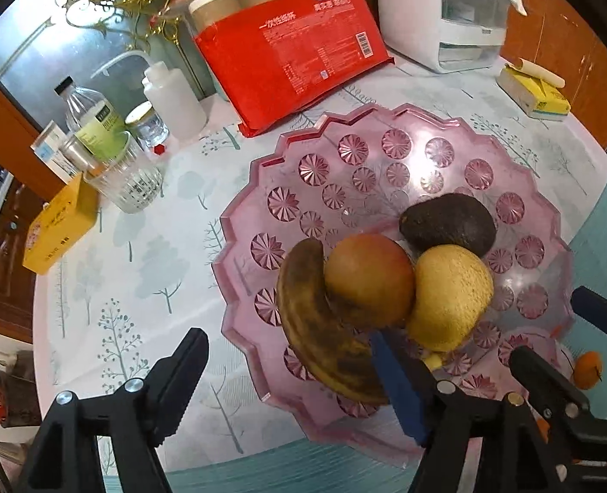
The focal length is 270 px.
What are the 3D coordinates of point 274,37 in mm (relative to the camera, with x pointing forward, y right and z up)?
(238, -29, 246)

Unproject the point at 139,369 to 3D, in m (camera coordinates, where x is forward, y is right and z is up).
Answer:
(0.209, -0.165, -0.123)

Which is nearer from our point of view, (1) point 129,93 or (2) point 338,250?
(2) point 338,250

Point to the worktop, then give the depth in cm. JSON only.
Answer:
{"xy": [150, 273], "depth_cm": 25.7}

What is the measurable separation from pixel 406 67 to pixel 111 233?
0.543m

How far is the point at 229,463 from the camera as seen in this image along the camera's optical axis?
16.3 cm

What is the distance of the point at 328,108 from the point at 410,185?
176 mm

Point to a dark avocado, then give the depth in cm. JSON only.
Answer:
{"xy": [448, 224], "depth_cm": 17.3}

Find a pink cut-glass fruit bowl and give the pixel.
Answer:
(331,153)

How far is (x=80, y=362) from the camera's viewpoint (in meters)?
0.220

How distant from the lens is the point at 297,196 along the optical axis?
22.1 centimetres

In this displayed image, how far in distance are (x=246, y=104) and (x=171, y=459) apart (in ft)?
1.277

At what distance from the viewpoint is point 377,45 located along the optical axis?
0.318 meters

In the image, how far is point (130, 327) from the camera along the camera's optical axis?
0.232 meters

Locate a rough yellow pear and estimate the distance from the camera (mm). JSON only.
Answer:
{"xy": [448, 295], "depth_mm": 134}

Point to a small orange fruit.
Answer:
(587, 368)

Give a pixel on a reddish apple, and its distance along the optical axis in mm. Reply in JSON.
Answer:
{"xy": [369, 275], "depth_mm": 149}

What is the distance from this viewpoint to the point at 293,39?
0.820 ft

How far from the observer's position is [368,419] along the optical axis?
0.126 m

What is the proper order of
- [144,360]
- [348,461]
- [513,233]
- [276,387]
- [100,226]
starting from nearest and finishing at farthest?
1. [276,387]
2. [348,461]
3. [513,233]
4. [144,360]
5. [100,226]

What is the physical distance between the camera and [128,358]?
0.709 ft

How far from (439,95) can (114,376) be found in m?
0.569

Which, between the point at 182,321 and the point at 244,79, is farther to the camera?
the point at 244,79
